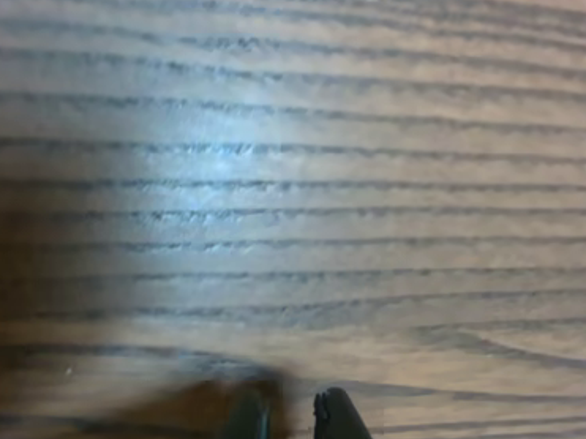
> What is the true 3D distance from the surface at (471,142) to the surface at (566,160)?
3.2 cm
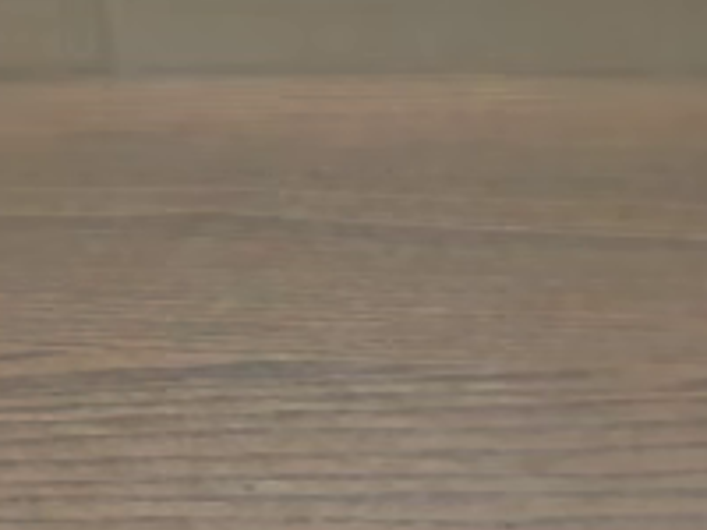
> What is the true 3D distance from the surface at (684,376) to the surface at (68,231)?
25.3 cm
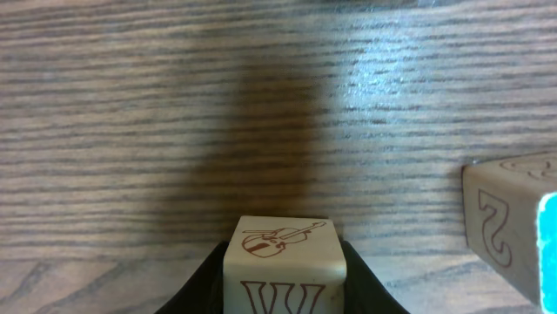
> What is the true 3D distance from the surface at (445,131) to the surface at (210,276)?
8.1 cm
